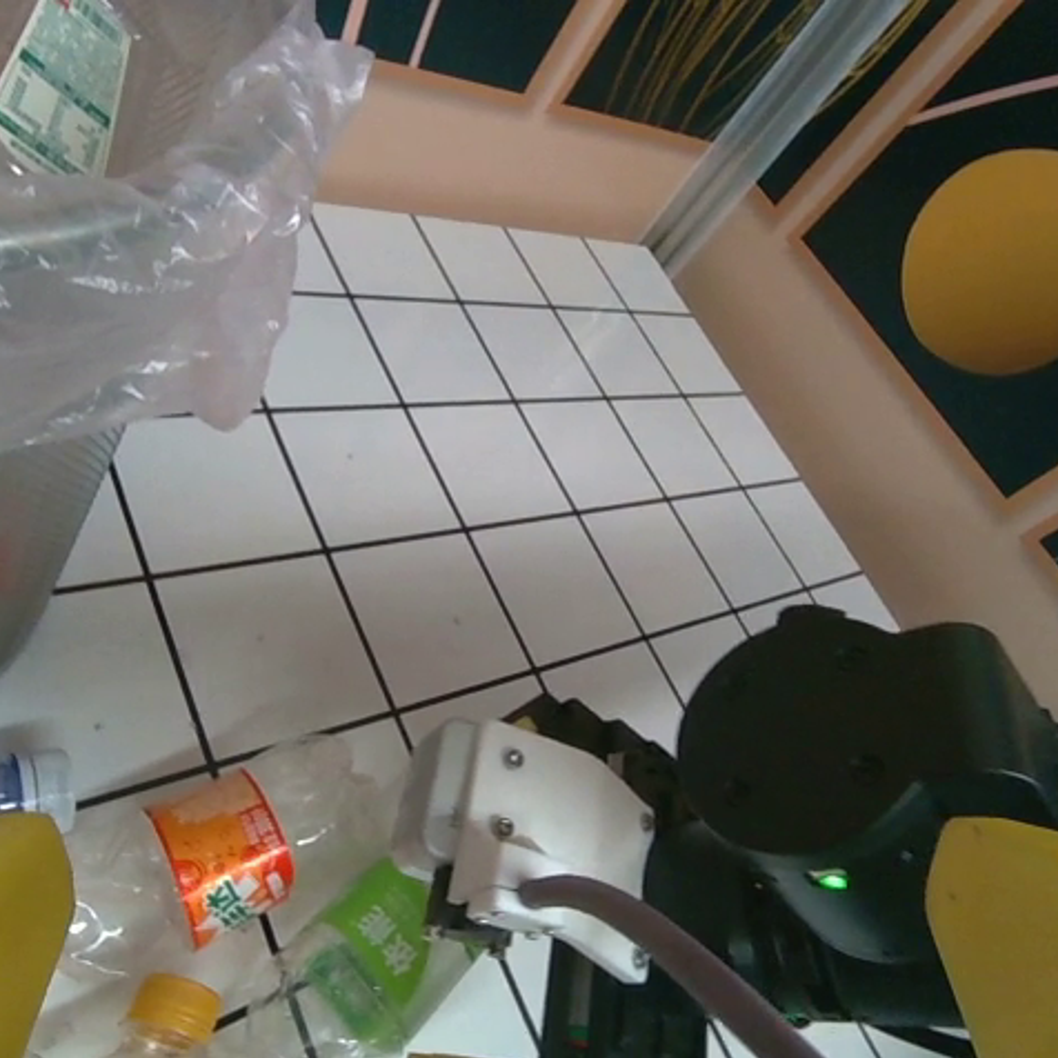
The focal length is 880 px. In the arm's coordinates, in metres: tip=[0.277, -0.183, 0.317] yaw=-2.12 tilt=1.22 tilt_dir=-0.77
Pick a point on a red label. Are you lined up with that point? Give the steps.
Red label: pixel (221, 834)
Spot straight below the gripper: below the image
Error right in the image ~ 0.025 m
Error up in the image ~ 0.091 m
Image right, in the arm's axes = (cos(yaw), sin(yaw)) = (cos(-2.12), sin(-2.12)) = (-0.522, -0.853)
Image up, in the arm's axes = (-sin(yaw), cos(yaw)) = (0.853, -0.522)
Move = error right * image right + error up * image up = 0.025 * (-0.522, -0.853) + 0.091 * (0.853, -0.522) = (0.065, -0.069) m
Target = tip + move = (0.277, -0.183) + (0.065, -0.069) = (0.342, -0.252) m
Length of the move = sqrt(0.065**2 + (-0.069)**2) = 0.095 m
Lined up (within 0.02 m)? 0.095 >= 0.02, so no
